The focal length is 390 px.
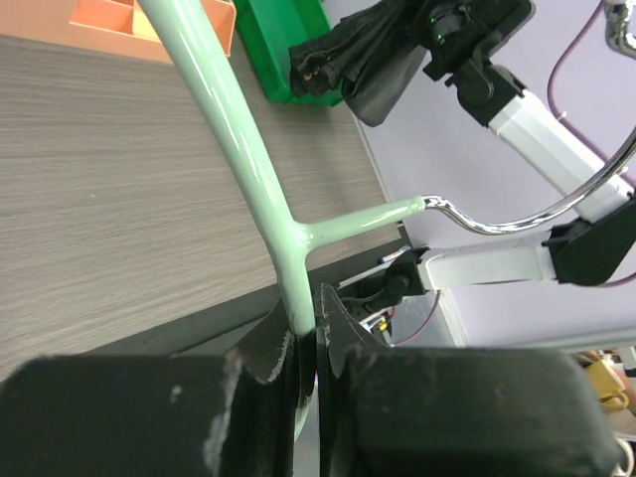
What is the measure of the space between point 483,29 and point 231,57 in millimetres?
447

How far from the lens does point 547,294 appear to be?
83.6cm

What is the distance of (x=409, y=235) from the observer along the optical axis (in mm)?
1013

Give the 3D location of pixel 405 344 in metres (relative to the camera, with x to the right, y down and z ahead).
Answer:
(0.179, 0.214, 0.803)

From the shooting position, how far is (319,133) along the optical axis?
82.8 cm

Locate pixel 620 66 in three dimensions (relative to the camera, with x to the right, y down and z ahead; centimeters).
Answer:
(53.2, -30.8, 68.1)

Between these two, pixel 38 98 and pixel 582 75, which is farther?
pixel 582 75

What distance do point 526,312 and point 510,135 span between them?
534 millimetres

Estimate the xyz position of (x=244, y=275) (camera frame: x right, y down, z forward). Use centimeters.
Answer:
(-11.1, 5.3, 58.6)

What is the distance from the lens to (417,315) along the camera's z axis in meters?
0.86

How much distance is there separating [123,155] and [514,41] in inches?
29.99

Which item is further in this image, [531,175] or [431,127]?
[431,127]

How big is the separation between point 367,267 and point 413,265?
0.17m

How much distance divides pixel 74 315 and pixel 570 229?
23.70 inches

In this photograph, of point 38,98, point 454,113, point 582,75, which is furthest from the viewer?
point 454,113

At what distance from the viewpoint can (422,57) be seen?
0.64 m

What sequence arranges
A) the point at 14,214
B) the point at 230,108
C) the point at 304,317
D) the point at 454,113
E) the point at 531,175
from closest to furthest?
the point at 230,108, the point at 304,317, the point at 14,214, the point at 531,175, the point at 454,113

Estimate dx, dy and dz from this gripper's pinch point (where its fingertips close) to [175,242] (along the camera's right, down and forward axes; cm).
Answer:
(-19.0, -1.5, 37.5)

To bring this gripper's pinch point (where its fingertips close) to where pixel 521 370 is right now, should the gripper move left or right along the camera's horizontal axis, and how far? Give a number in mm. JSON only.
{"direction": "right", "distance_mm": 21}

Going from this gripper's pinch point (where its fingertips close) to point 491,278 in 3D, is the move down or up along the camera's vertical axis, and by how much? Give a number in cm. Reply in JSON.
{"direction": "down", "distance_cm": 3.9}

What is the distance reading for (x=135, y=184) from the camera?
0.51m

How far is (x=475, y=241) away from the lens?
0.91m

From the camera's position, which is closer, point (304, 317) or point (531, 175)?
point (304, 317)

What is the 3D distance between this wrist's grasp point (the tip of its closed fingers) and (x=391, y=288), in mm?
548

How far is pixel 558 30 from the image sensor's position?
728 millimetres

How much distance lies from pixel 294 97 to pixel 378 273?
1.236 ft

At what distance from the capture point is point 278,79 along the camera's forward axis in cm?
71.2
